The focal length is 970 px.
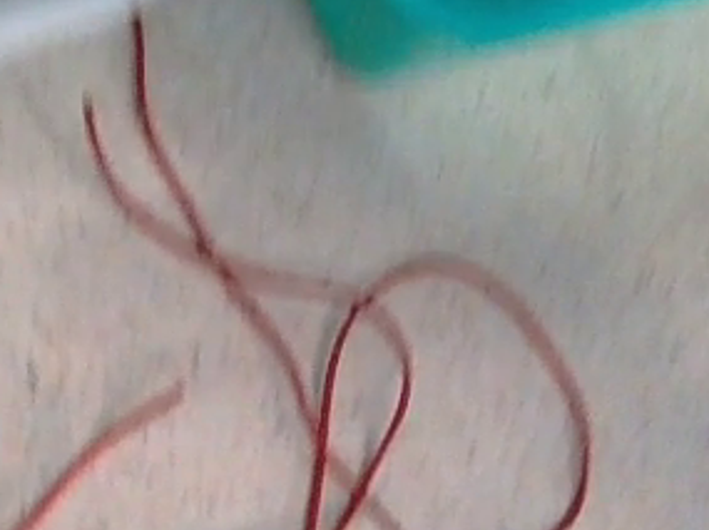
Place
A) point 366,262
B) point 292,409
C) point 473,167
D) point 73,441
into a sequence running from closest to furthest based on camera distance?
1. point 73,441
2. point 292,409
3. point 366,262
4. point 473,167

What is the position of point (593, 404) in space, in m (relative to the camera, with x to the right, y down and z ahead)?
(0.095, 0.055, 0.392)

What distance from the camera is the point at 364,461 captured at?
350 millimetres

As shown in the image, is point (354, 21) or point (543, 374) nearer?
point (354, 21)

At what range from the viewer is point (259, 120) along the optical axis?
377mm

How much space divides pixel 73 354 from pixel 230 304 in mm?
58

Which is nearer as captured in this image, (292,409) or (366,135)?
(292,409)

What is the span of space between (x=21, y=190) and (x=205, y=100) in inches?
3.10

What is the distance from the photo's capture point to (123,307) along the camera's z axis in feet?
1.10

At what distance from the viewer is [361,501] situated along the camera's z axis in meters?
0.34

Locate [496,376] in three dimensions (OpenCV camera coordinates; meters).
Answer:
(0.055, 0.043, 0.380)

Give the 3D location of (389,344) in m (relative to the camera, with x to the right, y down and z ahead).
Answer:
(0.013, 0.030, 0.367)

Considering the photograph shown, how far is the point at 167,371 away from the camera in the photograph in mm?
333

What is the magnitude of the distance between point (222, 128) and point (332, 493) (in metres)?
0.14

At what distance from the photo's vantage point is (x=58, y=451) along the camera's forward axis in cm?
31.3

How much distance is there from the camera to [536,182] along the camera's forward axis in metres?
0.42

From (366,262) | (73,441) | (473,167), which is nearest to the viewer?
(73,441)

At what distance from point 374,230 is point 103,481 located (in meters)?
0.14

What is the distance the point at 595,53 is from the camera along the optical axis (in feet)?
1.48

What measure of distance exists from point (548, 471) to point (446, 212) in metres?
0.11

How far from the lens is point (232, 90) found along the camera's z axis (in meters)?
0.38

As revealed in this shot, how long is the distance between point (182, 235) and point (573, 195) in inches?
6.81

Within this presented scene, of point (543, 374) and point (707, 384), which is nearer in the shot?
point (543, 374)
